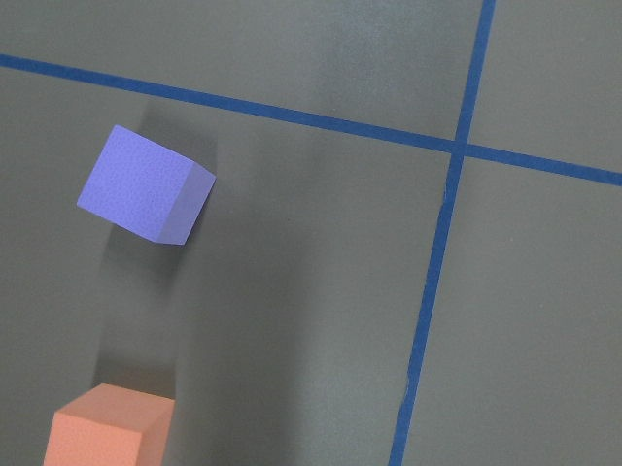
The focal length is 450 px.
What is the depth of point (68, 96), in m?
0.368
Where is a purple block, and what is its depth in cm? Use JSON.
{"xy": [143, 186], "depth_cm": 30.1}
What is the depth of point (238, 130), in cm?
36.3
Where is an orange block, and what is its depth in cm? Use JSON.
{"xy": [115, 426], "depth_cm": 29.4}
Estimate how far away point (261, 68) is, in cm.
36.4
